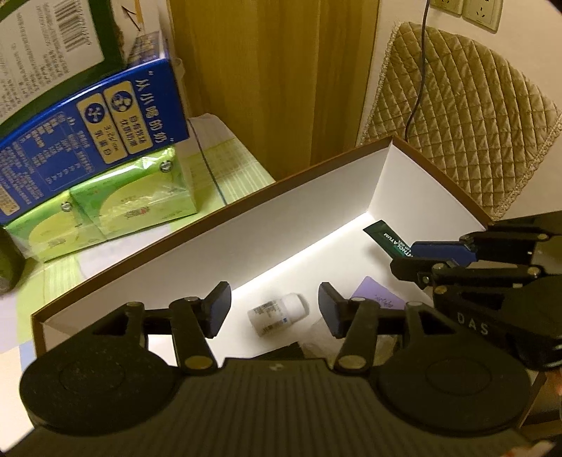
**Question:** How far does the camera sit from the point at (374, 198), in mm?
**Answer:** Around 280 mm.

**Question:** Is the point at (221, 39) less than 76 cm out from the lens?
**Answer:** yes

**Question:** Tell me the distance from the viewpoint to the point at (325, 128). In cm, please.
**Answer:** Estimated at 68.2 cm.

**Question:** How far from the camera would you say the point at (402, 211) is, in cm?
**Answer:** 25.0 cm or so.

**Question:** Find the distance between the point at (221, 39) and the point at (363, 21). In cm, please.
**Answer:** Straight line: 36.7 cm.

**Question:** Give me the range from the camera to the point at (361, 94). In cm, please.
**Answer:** Estimated at 65.6 cm.

